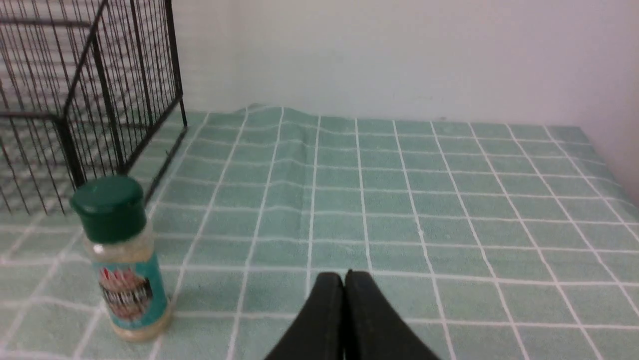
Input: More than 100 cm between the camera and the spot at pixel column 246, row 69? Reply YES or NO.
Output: NO
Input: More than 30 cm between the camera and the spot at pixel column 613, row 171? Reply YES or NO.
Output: YES
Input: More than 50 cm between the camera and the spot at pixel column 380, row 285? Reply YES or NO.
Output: NO
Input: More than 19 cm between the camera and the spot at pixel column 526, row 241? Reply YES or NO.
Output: YES
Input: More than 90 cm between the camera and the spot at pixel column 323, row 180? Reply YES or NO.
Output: NO
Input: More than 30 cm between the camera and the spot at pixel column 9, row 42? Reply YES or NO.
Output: YES
